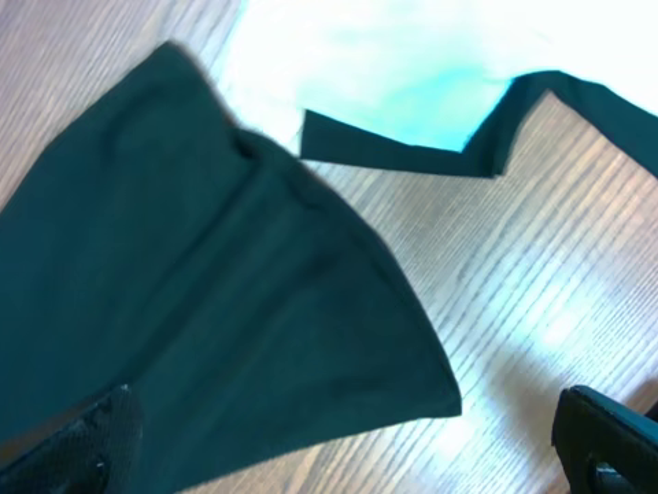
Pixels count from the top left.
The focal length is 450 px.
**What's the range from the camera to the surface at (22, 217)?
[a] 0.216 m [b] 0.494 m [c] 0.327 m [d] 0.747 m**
[c] 0.327 m

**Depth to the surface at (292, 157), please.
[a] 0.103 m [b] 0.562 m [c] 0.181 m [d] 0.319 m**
[d] 0.319 m

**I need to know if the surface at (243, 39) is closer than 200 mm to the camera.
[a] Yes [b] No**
[b] No

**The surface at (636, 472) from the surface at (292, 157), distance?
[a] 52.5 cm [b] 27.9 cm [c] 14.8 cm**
[b] 27.9 cm

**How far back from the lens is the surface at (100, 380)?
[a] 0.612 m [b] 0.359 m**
[b] 0.359 m

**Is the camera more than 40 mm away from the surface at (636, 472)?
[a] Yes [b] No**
[a] Yes

